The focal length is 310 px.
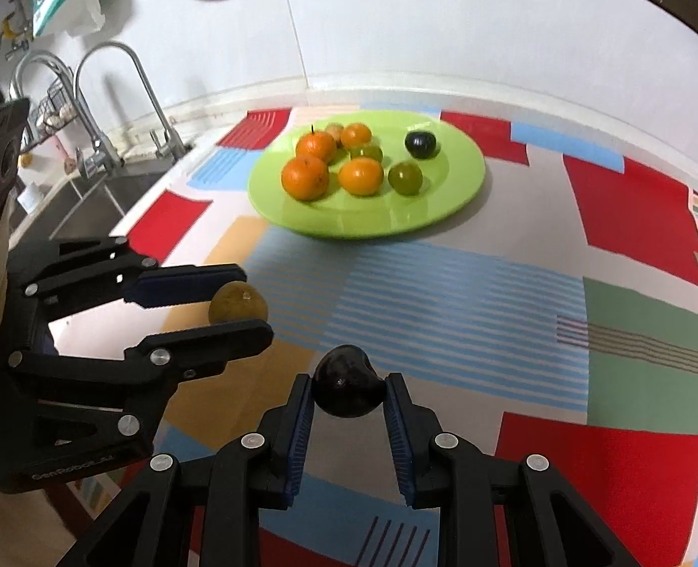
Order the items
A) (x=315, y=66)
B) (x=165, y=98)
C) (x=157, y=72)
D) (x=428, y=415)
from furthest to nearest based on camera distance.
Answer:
(x=165, y=98) > (x=157, y=72) > (x=315, y=66) > (x=428, y=415)

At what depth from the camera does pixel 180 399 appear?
168 mm

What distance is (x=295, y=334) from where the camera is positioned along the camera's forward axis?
0.611 ft

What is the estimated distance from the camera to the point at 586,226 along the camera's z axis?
0.209 meters

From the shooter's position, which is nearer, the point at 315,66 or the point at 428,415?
the point at 428,415

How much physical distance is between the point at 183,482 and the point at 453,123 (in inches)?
15.04

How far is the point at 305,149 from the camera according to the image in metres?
0.273

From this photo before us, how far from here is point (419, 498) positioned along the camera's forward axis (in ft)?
0.199

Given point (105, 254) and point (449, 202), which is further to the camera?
point (449, 202)

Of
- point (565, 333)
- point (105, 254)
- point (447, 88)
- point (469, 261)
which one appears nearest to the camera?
point (105, 254)

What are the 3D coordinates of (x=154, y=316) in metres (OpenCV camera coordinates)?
(-0.157, 0.024, 0.213)

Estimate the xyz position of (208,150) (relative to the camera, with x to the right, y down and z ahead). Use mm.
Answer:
(-187, -181, 359)

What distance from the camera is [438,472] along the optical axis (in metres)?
0.066

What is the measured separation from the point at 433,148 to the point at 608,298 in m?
0.201

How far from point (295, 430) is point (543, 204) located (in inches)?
10.46

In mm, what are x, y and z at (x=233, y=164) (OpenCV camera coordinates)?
(-140, -146, 341)

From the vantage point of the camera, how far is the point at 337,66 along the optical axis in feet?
1.104

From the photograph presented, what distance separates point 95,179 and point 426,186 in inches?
28.94

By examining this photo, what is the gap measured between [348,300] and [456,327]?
69mm

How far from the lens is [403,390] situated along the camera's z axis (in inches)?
3.90

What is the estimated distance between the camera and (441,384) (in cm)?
15.5

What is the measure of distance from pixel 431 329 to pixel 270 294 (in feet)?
0.361
